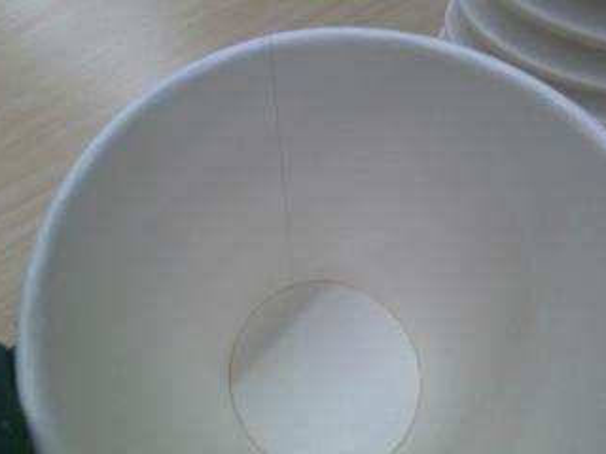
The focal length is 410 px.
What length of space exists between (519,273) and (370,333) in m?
0.058

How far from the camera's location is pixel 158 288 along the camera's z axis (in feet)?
0.281

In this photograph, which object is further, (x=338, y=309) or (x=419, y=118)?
(x=338, y=309)

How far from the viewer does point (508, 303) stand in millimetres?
89

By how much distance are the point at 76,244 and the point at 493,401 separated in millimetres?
89

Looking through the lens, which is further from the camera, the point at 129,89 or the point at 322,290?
the point at 129,89

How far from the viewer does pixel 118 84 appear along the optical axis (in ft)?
0.687

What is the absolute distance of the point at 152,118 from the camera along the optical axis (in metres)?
0.071

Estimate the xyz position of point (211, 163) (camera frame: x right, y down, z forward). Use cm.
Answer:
(-1.9, -1.3, 8.4)

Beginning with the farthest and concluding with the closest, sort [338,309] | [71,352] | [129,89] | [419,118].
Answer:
[129,89] > [338,309] > [419,118] > [71,352]

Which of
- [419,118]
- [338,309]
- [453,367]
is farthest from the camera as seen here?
[338,309]

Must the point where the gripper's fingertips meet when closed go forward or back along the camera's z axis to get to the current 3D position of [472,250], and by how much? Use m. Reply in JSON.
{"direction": "back", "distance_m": 0.020}

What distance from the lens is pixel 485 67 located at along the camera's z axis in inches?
2.81

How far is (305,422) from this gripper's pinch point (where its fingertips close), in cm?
4.9

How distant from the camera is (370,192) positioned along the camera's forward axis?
0.100m

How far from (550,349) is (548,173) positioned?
0.033 metres

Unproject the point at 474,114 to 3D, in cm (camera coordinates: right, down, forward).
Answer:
(3.2, -2.1, 7.8)

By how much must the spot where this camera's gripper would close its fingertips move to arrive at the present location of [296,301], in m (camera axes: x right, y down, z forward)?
(-0.007, 0.018, 0.026)

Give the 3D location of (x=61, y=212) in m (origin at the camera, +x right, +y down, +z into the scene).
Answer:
(-0.038, -0.002, 0.063)

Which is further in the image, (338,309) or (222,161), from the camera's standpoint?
(338,309)

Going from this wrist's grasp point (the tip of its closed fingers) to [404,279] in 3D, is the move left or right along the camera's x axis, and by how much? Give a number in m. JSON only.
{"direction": "right", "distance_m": 0.024}

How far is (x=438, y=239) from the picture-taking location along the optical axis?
9.9cm

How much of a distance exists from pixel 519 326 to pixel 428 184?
0.035 meters

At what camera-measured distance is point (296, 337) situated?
134 millimetres

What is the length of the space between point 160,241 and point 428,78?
0.200 ft

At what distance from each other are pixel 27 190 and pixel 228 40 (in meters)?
0.129

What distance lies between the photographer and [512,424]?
0.274ft
